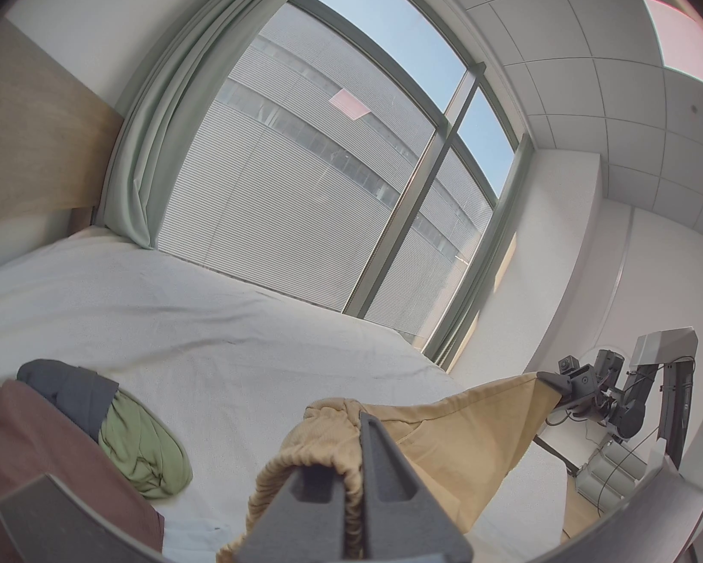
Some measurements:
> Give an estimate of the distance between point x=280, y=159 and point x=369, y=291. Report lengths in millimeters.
991 millimeters
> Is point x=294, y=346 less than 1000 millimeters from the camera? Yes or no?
yes
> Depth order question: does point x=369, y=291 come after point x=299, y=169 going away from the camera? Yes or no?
yes
